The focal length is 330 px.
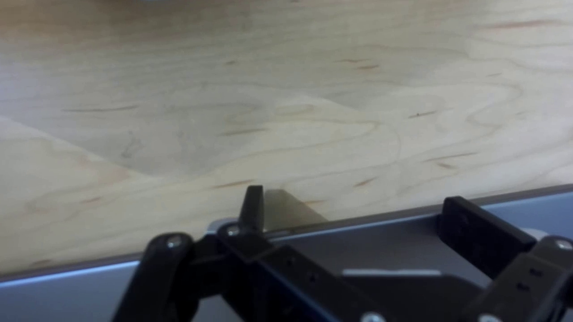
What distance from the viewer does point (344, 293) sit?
0.252 ft

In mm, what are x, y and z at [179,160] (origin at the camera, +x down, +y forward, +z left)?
(-1, 159, 53)

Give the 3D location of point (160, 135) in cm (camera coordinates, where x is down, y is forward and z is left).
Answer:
(-1.3, 15.7, 6.1)

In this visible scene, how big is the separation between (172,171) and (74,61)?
6.6cm

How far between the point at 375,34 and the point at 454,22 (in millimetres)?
39

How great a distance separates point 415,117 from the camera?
164 mm

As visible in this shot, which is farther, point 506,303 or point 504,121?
point 504,121

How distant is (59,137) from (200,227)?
0.255ft

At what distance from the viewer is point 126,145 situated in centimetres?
15.6

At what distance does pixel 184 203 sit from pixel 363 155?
0.092 metres

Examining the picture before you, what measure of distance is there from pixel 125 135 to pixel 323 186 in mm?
98

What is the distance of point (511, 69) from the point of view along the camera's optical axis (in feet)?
0.538

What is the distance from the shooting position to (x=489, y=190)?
0.171 meters

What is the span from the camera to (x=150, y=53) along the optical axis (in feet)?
0.499

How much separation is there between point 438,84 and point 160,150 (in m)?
0.139

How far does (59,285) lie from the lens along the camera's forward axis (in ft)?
0.491

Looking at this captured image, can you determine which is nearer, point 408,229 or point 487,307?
point 487,307

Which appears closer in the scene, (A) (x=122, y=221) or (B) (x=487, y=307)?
(B) (x=487, y=307)

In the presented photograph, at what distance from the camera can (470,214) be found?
5.23 inches

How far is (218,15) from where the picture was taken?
15.2 centimetres

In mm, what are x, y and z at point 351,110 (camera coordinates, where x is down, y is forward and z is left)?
(-26, 161, -31)
